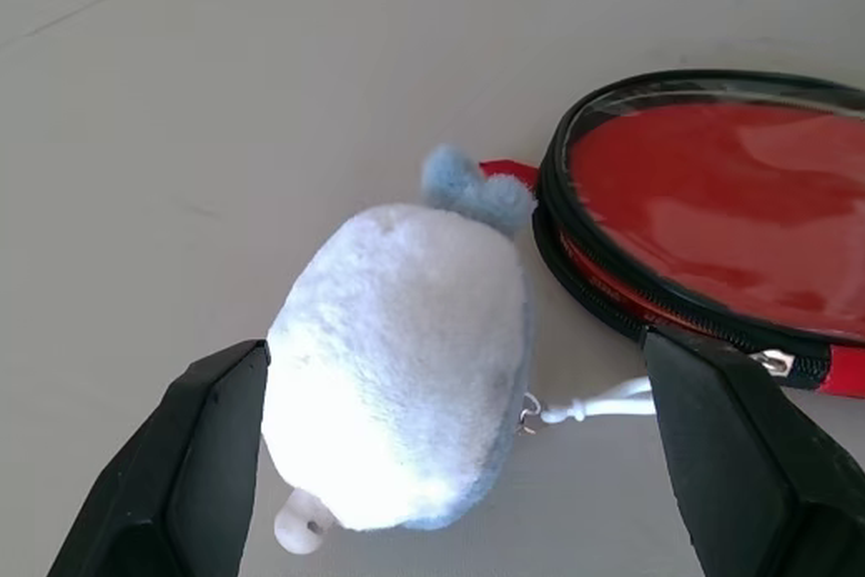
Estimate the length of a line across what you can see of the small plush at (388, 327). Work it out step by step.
Real span: about 8.1 cm
Edges: (336, 233), (483, 498)
Span in the image = sqrt((483 - 336)^2 + (498 - 233)^2) = 303 px
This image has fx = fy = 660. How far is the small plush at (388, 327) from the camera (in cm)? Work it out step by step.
Distance from the camera = focal length * real span / span in the image = 660 * 8.1 / 303 = 17.6 cm
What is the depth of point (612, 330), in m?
0.242
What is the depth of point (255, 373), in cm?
11.6
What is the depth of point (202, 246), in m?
0.270
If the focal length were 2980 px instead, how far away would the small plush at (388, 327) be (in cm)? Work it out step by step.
Distance from the camera = focal length * real span / span in the image = 2980 * 8.1 / 303 = 79.7 cm
